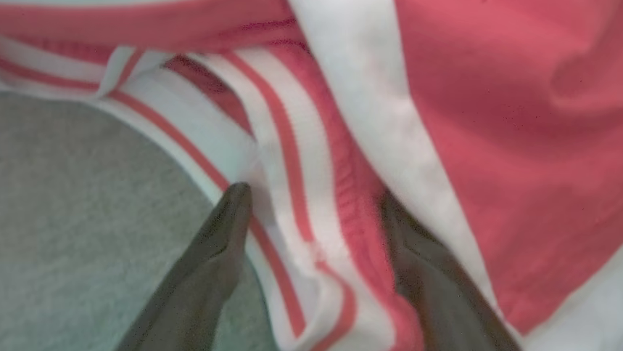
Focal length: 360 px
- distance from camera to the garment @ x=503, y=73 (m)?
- It's 0.072 m away.
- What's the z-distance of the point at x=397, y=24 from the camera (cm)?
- Roughly 7.3 cm.
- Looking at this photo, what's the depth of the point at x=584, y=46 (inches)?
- It's about 3.0 in away.
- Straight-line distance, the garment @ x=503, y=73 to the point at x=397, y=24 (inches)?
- They're about 1.0 in apart.
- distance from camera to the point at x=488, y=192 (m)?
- Roughly 0.080 m.
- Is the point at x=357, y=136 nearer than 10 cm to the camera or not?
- yep
